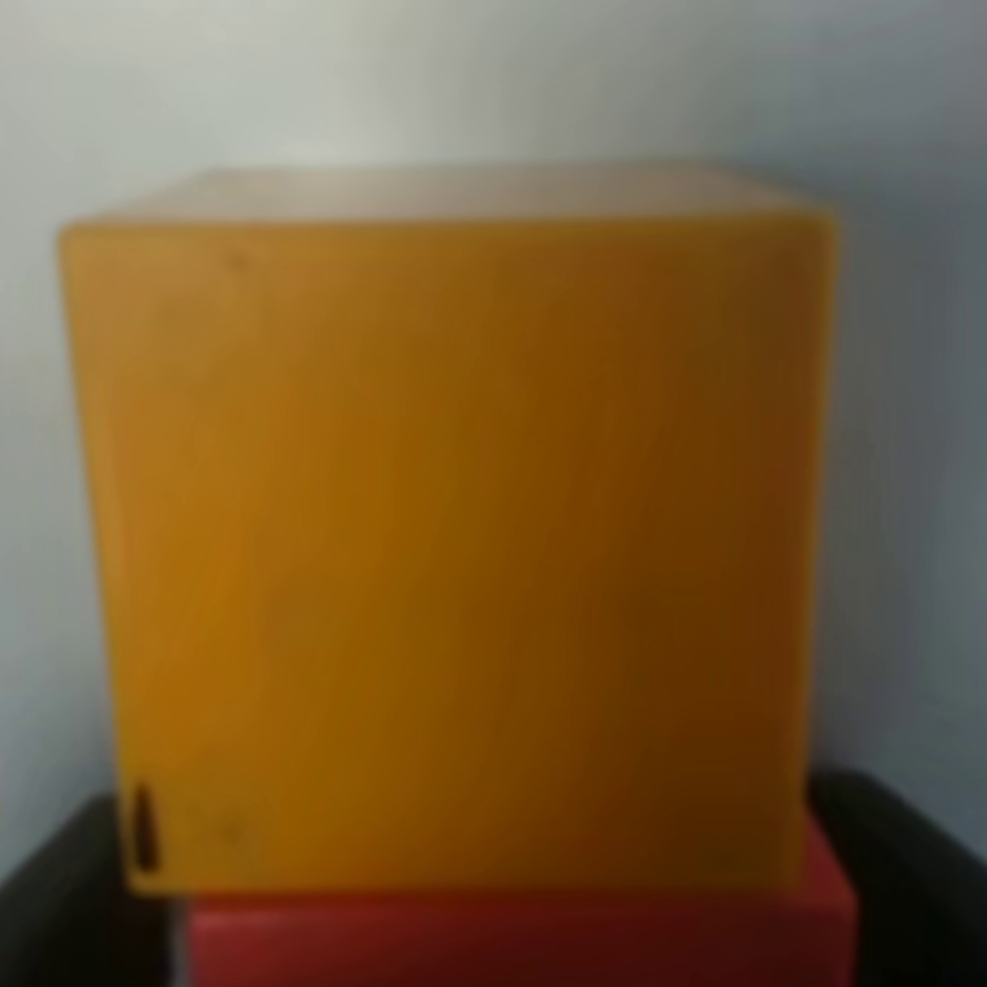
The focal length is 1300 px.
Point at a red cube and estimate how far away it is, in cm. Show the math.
Location: (515, 951)
Endpoints: (188, 926), (856, 926)
Size in the image = 856 − 188 = 668 px
Actual size ≈ 4.6 cm
Depth = focal length × actual size ÷ size in the image = 1300 × 4.6 ÷ 668 = 9.0 cm
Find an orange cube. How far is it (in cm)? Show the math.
Location: (450, 538)
Endpoints: (98, 531), (815, 526)
Size in the image = √((815 − 98)² + (531 − 526)²) = 717 px
Actual size ≈ 4.5 cm
Depth = focal length × actual size ÷ size in the image = 1300 × 4.5 ÷ 717 = 8.2 cm
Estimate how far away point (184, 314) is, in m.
0.078
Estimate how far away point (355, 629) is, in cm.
8.4
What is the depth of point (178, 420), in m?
0.080
